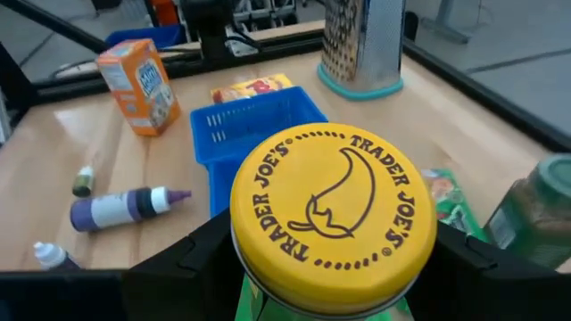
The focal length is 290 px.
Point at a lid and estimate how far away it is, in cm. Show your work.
Pixel: (332, 205)
Opposite edges: (258, 145), (401, 288)
Size in pixels = sqrt((401 - 258)**2 + (288 - 145)**2) = 202 px
Actual size ~ 4.5 cm
Depth = focal length * actual size / size in pixels = 290 * 4.5 / 202 = 6.5 cm
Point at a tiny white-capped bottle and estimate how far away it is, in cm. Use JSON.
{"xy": [56, 261], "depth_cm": 25.9}
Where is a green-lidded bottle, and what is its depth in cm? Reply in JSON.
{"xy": [528, 226], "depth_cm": 20.2}
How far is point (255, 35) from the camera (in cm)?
71.0
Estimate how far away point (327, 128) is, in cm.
7.6
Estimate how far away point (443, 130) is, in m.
0.39
